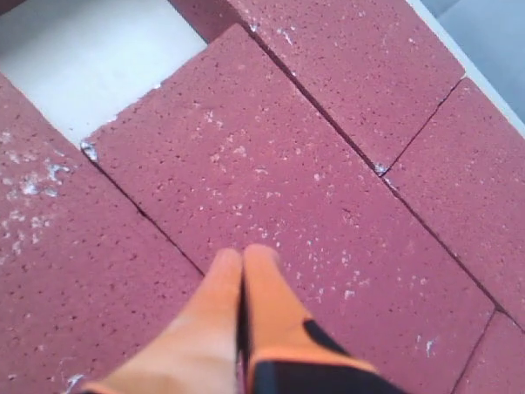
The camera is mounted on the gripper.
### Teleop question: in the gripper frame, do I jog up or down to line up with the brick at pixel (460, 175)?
down

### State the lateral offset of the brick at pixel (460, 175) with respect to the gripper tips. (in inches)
5.5 inches right

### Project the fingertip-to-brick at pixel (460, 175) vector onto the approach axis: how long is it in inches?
6.2 inches

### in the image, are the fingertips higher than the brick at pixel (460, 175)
no

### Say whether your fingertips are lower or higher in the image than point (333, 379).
higher

